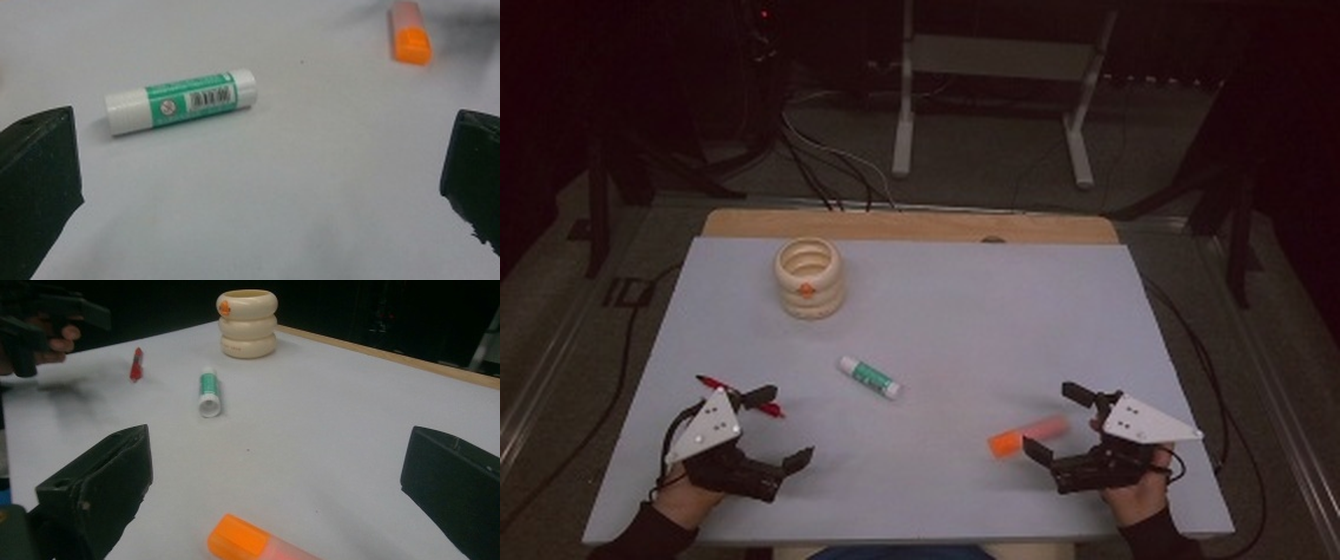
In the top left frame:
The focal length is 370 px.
* **the glue stick at pixel (180, 101) measured width:** 2 centimeters
* **max dimension of the glue stick at pixel (180, 101):** 9 centimeters
* **measured depth of the glue stick at pixel (180, 101):** 23 centimeters
